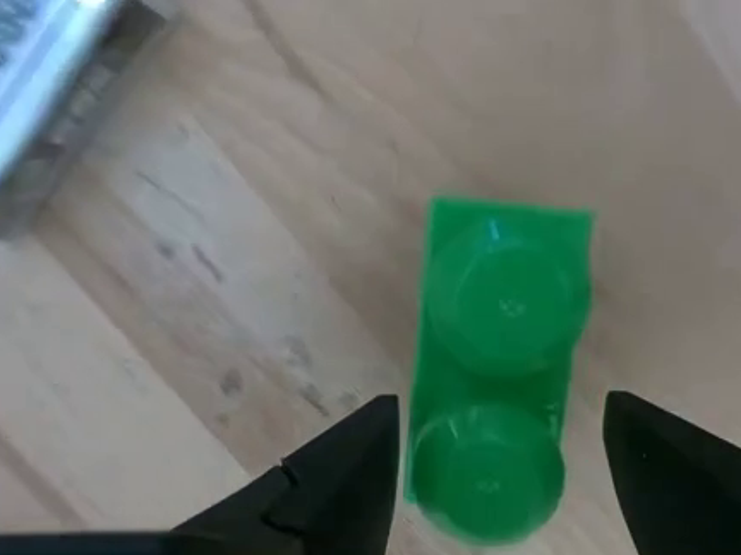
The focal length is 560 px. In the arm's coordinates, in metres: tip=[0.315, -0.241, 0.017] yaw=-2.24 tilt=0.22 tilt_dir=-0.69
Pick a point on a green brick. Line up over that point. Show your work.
Green brick: at (493, 364)
Spot straight below the gripper: (500, 410)
Error right in the image ≈ -0.004 m
Error up in the image ≈ 0.013 m
Image right, in the arm's axes = (cos(yaw), sin(yaw)) = (cos(-2.24), sin(-2.24)) = (-0.620, -0.784)
Image up, in the arm's axes = (-sin(yaw), cos(yaw)) = (0.784, -0.620)
Move = error right × image right + error up × image up = -0.004 × (-0.620, -0.784) + 0.013 × (0.784, -0.620) = (0.013, -0.005) m
New position = tip + move = (0.315, -0.241) + (0.013, -0.005) = (0.328, -0.246) m
Length of the move = √(0.013² + (-0.005)²) = 0.014 m
Lined up to begin with (within 0.02 m)? 0.014 < 0.02, so yes
